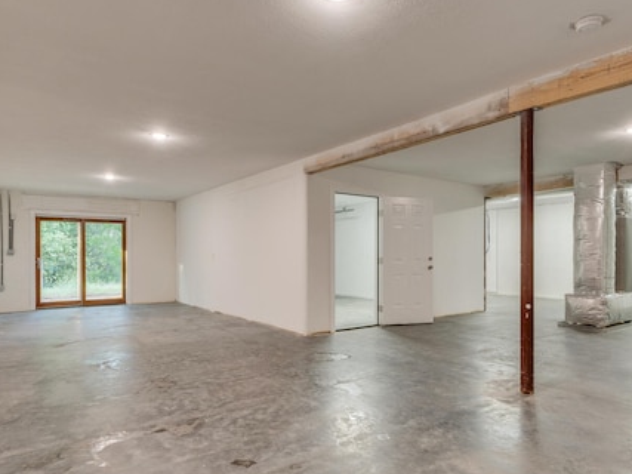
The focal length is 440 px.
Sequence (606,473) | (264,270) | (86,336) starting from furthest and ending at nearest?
1. (264,270)
2. (86,336)
3. (606,473)

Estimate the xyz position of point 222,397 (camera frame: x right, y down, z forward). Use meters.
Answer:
(-0.73, 1.27, 3.37)

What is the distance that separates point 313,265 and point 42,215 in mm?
6543

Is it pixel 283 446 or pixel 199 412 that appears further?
pixel 199 412

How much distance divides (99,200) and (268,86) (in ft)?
24.9

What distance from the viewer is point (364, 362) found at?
4.51 meters

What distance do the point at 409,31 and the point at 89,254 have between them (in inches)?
358

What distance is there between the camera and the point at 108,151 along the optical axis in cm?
568

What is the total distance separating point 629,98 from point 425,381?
9.93 feet

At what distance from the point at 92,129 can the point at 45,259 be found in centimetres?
587

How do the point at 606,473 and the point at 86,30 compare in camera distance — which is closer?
the point at 606,473

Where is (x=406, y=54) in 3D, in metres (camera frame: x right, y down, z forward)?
(0.60, -1.21, 2.98)

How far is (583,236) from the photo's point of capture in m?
6.48

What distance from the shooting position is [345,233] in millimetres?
11999

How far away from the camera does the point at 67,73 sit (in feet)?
10.7

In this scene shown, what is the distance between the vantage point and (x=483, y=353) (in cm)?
490

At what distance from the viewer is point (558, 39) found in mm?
2769

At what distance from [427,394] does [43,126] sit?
457cm

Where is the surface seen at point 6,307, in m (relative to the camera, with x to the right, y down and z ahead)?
(-6.18, 1.42, 8.67)

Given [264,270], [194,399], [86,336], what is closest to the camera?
[194,399]

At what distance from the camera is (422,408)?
3.14 meters

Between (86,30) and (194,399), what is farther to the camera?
(194,399)

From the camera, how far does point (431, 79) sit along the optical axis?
341cm
